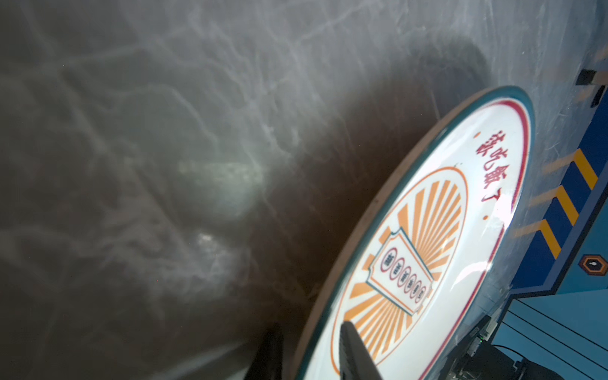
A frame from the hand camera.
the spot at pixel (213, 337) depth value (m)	0.08
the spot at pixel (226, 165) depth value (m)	0.06
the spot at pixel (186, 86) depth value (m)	0.05
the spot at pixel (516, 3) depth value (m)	0.13
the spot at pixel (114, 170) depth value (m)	0.05
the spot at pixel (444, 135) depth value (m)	0.08
